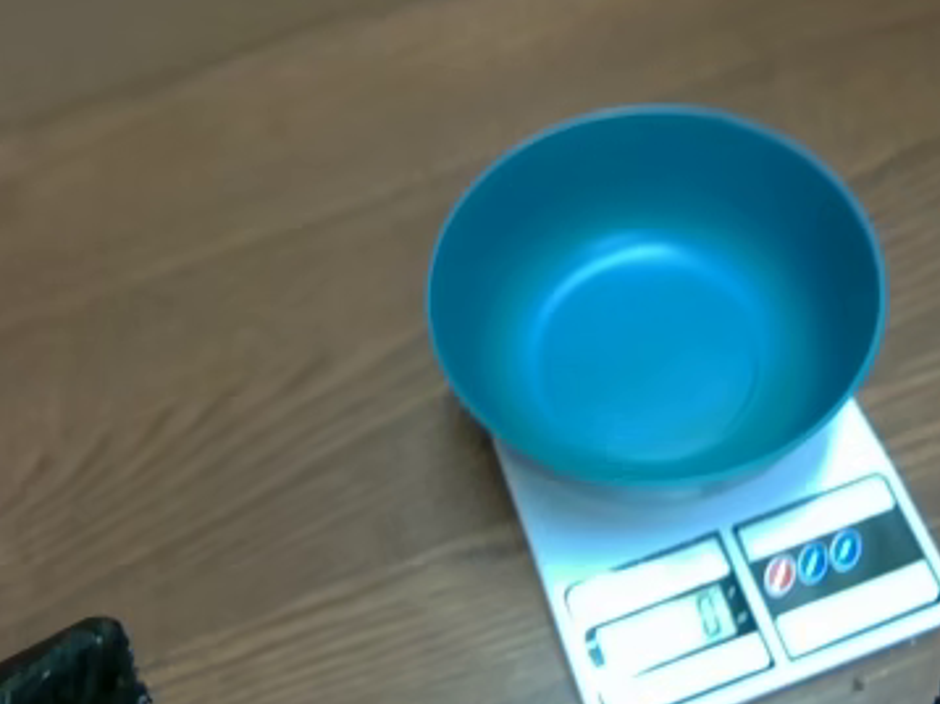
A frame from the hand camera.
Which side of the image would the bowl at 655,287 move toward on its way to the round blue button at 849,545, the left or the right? right
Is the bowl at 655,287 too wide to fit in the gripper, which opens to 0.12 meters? Yep
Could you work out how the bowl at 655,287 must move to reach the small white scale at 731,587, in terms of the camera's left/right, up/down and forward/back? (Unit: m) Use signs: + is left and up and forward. [-0.025, -0.124, -0.048]
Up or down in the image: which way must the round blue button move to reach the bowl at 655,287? up
